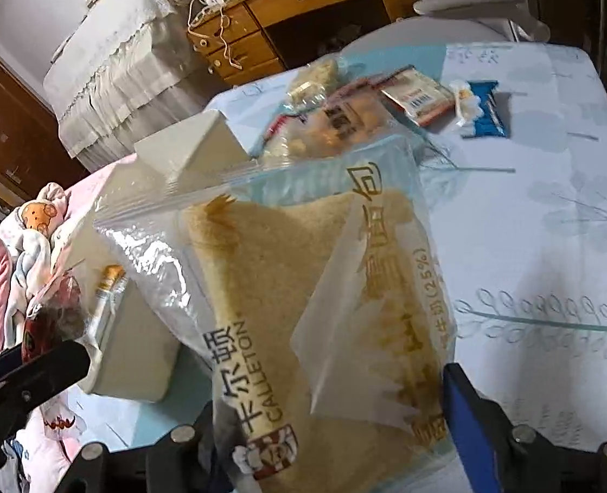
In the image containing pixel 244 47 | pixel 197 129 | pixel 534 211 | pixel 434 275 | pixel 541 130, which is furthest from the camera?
pixel 244 47

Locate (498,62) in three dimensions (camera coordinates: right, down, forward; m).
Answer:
(0.222, -0.234, 0.307)

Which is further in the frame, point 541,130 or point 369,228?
point 541,130

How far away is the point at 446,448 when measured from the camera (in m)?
0.092

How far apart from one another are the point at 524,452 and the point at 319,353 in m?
0.058

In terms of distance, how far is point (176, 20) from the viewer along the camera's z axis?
1213 millimetres

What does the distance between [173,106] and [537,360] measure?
5.704 ft

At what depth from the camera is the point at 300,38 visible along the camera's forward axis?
1.345m

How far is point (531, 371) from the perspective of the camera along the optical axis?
0.156 m

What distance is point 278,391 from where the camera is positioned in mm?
77

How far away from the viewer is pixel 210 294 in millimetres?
80

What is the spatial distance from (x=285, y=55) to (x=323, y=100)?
112.3 cm

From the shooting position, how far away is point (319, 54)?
1.441 metres

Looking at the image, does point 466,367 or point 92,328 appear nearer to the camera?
point 466,367

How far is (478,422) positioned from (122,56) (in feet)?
6.148

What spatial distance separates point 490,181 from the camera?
23.6 centimetres

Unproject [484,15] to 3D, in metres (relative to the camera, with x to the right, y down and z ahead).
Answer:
(0.291, -0.421, 0.416)

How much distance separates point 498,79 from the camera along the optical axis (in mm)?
291

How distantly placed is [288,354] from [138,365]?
235 mm

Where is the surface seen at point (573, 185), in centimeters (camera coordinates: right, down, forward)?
(21.0, -5.6, 19.7)

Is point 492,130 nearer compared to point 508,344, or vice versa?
point 508,344

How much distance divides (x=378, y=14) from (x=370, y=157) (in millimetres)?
1647

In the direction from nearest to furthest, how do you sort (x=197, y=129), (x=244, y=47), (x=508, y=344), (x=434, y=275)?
(x=434, y=275) → (x=508, y=344) → (x=197, y=129) → (x=244, y=47)
